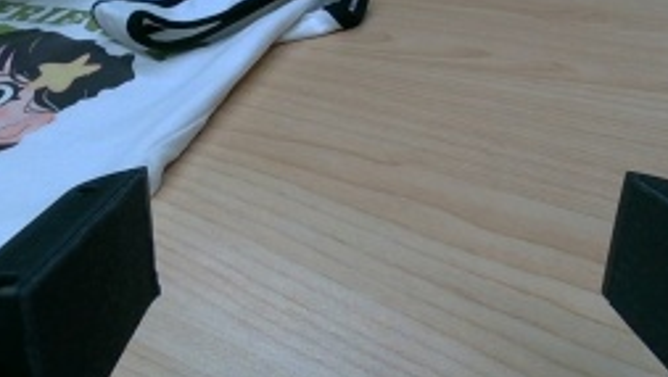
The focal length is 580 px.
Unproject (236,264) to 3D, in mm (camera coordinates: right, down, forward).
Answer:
(-30, 23, 177)

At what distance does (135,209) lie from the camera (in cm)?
8.8

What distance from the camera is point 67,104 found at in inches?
10.14

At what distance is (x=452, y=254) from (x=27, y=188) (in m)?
0.152

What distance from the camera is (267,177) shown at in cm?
21.0

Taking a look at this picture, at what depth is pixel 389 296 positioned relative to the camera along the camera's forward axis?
0.163 m

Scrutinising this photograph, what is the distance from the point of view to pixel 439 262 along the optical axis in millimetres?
172

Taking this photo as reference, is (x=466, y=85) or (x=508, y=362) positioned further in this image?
(x=466, y=85)

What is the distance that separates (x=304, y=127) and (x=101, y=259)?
0.162 metres

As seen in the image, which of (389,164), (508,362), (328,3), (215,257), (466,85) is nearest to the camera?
(508,362)

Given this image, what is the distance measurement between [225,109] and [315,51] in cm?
6.3

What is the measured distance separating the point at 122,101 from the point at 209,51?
5.4 centimetres

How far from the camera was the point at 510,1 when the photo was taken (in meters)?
0.315

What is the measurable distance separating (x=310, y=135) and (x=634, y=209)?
0.149 metres

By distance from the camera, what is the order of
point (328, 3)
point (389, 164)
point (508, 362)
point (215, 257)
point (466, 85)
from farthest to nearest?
point (328, 3) > point (466, 85) > point (389, 164) > point (215, 257) > point (508, 362)

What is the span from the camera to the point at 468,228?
0.597 ft

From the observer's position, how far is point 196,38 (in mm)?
288

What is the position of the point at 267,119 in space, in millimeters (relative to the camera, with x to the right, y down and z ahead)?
(-28, -29, 239)

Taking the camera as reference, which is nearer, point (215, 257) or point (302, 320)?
point (302, 320)

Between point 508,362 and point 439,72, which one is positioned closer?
point 508,362

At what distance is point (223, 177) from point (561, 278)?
11.9 centimetres

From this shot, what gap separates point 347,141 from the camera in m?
0.223

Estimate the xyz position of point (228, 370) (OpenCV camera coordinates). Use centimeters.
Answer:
(-2.7, 4.7, 14.9)
